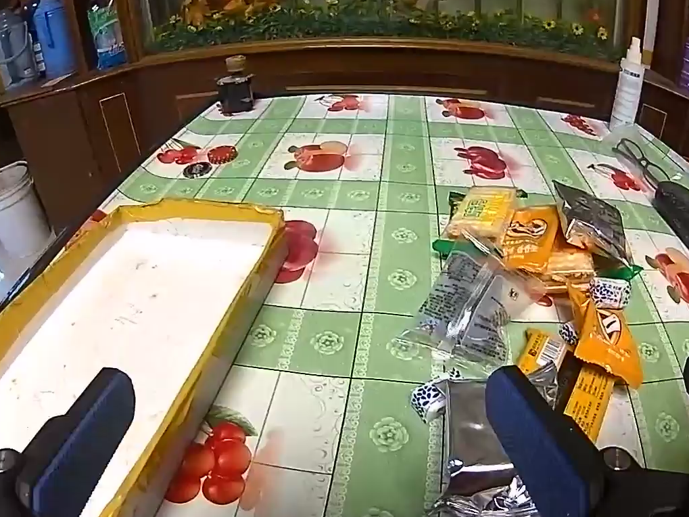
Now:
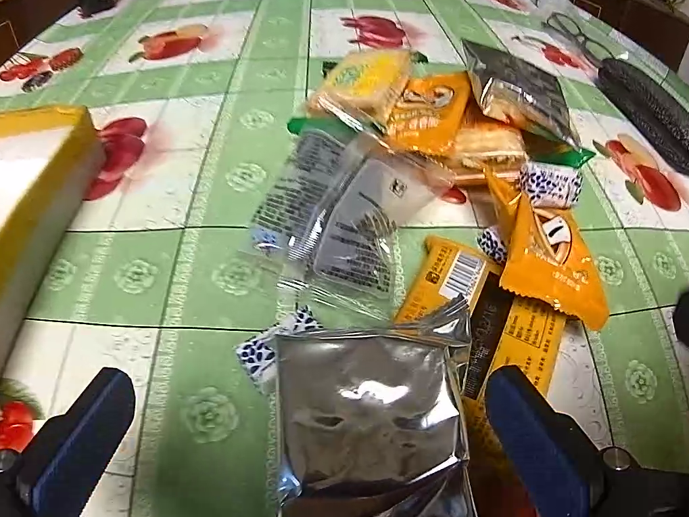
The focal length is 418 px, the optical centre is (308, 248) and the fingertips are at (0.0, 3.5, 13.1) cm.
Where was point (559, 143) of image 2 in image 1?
[617, 262]
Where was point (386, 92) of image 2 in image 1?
[502, 224]
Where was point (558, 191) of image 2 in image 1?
[614, 297]
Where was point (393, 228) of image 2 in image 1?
[508, 321]
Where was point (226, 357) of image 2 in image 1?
[399, 398]
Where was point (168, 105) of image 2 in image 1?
[330, 214]
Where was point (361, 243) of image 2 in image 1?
[491, 328]
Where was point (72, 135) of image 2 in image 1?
[273, 233]
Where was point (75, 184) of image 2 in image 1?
[272, 271]
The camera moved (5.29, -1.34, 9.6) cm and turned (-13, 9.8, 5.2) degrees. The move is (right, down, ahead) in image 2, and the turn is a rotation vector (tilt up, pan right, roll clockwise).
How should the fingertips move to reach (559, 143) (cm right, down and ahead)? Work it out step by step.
Same point in image 1: (617, 262)
Lens distortion: too large to triangulate
Depth ≈ 20.3 cm
Right of the camera ≈ 14.4 cm
Down from the camera ≈ -6.0 cm
Offset = (right, down, depth) − fingertips = (14.4, -6.0, 20.3) − (0.0, 3.5, 13.1) = (14.4, -9.5, 7.2) cm
Would closing now pinch that exact spot? no
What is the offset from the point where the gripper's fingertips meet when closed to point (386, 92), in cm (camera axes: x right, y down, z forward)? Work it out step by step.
Same point in image 1: (502, 224)
Lens distortion: too large to triangulate
Depth ≈ 23.0 cm
Right of the camera ≈ 4.6 cm
Down from the camera ≈ -9.1 cm
Offset = (right, down, depth) − fingertips = (4.6, -9.1, 23.0) − (0.0, 3.5, 13.1) = (4.6, -12.6, 9.9) cm
Would closing now pinch that exact spot? no
